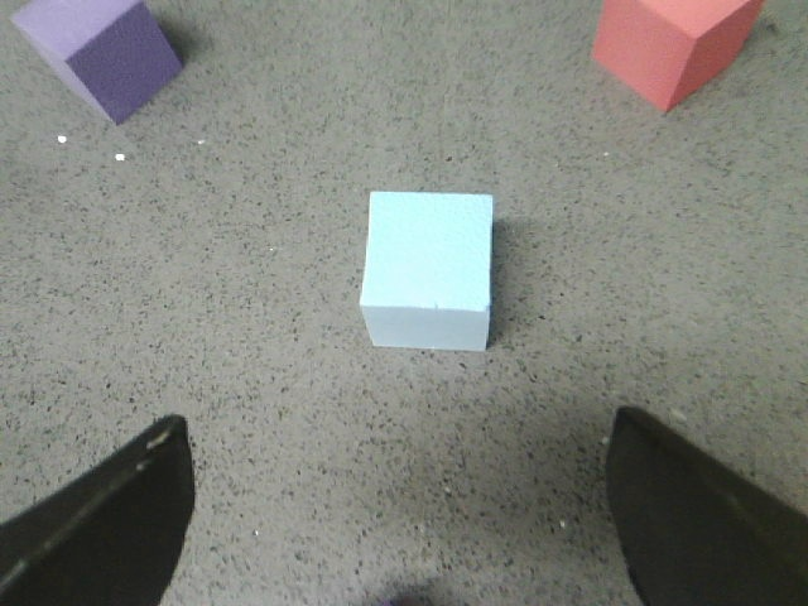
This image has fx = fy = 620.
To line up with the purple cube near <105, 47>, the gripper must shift left.
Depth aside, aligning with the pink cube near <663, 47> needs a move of 138 mm right and 74 mm up.
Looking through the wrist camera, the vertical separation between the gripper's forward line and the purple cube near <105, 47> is 74 mm up.
